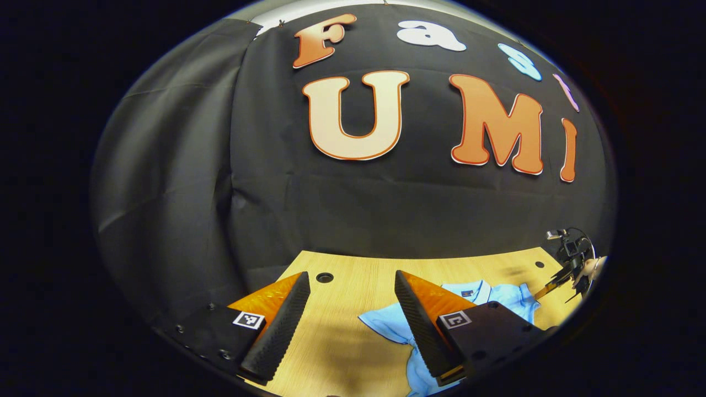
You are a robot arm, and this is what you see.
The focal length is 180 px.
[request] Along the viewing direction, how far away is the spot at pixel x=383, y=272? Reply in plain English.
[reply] Depth: 520 mm.
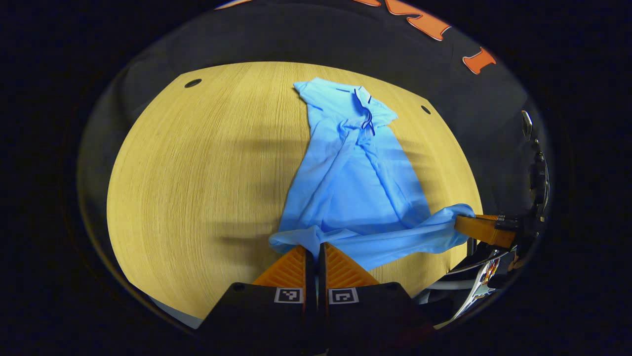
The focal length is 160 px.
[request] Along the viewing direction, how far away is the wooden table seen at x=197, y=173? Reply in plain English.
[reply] Depth: 175 mm.
